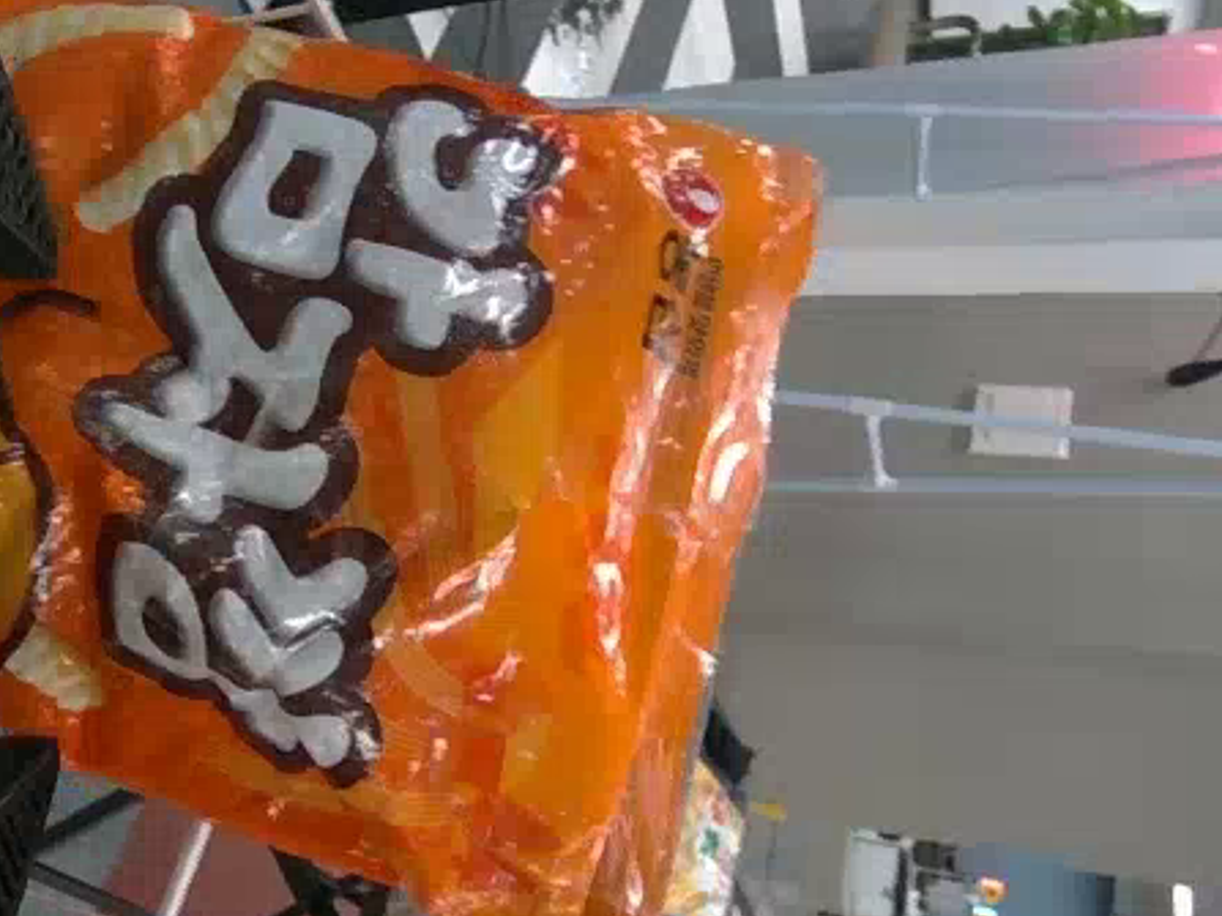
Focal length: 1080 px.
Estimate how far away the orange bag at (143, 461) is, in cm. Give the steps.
Real span ≈ 12.9 cm
Endpoints: (73, 760), (246, 28)
Apparent span = √((246 − 73)² + (760 − 28)²) = 752 px
Depth = focal length × real span ÷ apparent span = 1080 × 12.9 ÷ 752 = 18.5 cm
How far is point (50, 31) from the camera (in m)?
0.188
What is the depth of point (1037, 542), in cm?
131.7
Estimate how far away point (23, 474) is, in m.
0.169
